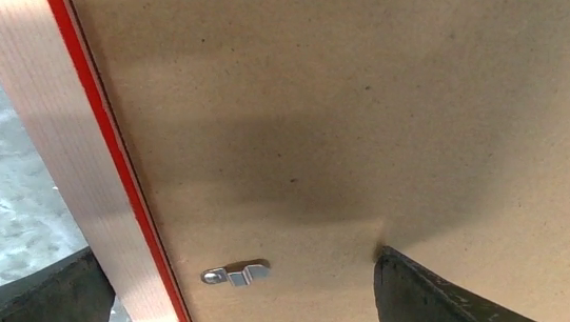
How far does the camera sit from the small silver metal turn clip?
The small silver metal turn clip sits about 15 cm away.
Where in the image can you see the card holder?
The camera can't see the card holder from here.
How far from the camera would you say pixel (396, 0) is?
Somewhere near 10 cm.
